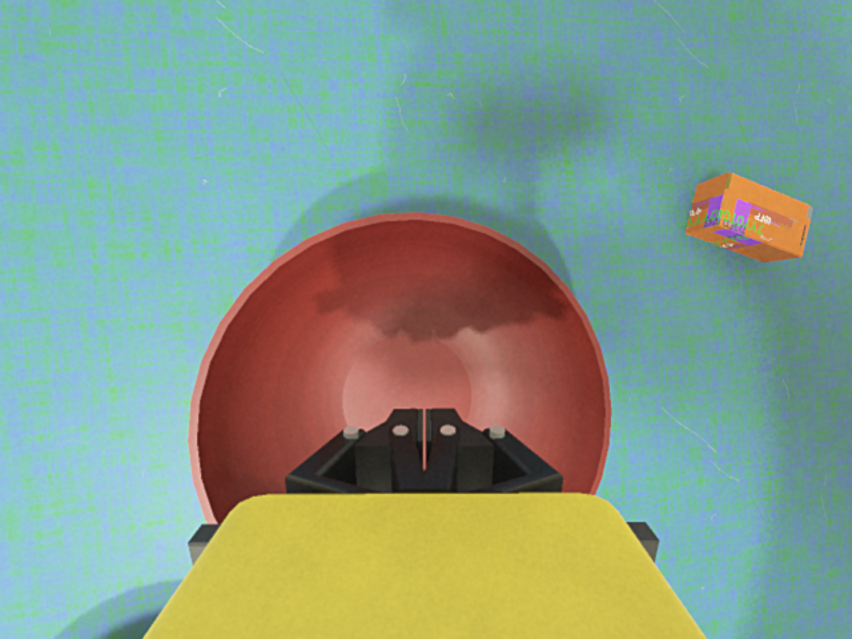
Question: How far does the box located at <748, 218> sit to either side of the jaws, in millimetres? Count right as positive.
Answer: 193

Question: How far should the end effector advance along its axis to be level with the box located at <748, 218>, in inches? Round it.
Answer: 4

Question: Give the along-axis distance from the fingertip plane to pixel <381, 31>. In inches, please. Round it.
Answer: 4

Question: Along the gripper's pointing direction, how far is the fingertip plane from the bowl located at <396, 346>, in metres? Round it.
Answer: 0.06

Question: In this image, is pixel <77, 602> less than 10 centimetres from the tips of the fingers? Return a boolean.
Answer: false

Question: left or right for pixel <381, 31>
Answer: left

